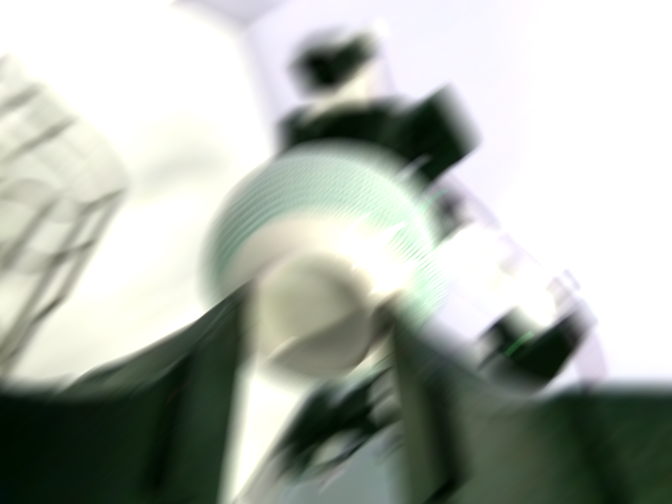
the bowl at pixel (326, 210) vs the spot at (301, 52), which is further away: spot at (301, 52)
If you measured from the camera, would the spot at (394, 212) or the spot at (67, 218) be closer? spot at (394, 212)
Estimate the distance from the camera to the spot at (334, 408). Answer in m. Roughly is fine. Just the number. 0.69
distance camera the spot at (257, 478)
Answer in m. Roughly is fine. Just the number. 0.54
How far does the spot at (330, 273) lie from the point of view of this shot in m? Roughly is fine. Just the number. 0.14
